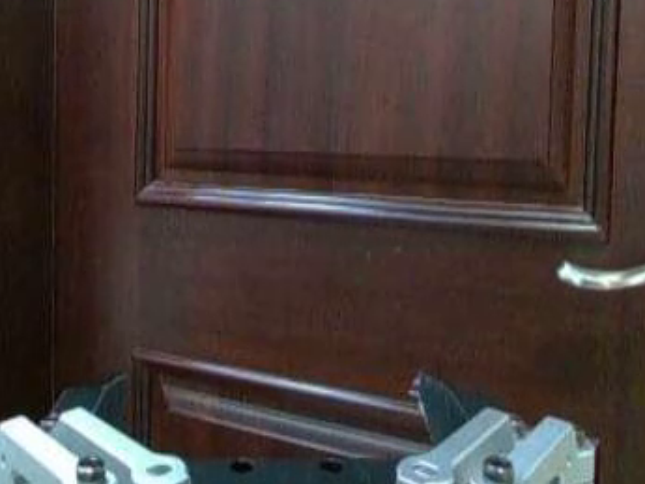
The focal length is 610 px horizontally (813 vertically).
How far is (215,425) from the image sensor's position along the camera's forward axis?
62.9cm

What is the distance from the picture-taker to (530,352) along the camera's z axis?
531 millimetres

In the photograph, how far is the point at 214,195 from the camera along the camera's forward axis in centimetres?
61.4

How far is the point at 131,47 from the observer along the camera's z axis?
634 mm

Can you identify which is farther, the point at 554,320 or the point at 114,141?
the point at 114,141

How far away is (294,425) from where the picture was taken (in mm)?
603

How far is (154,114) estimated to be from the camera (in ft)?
2.069

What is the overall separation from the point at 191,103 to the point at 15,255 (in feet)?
0.765

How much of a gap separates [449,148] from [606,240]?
131 millimetres

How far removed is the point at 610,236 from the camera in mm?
511

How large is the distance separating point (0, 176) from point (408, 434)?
455mm

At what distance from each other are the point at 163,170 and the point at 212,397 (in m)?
0.186

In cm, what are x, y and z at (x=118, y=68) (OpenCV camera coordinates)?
(-22.5, -14.4, 64.0)

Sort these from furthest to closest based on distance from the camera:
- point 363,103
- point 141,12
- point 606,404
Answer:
1. point 141,12
2. point 363,103
3. point 606,404

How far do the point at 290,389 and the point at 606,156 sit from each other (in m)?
0.314

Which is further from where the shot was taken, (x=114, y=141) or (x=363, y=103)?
(x=114, y=141)

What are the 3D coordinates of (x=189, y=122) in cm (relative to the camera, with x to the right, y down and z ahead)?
(-14.0, -9.4, 61.9)

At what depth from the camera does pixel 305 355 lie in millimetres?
595

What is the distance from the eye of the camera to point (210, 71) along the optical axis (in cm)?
60.9

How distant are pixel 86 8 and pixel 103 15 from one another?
25 mm

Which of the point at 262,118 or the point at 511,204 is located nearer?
the point at 511,204

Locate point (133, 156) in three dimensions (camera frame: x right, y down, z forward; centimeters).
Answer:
(-20.7, -7.1, 64.1)

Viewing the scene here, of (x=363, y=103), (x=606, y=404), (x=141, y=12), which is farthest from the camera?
(x=141, y=12)
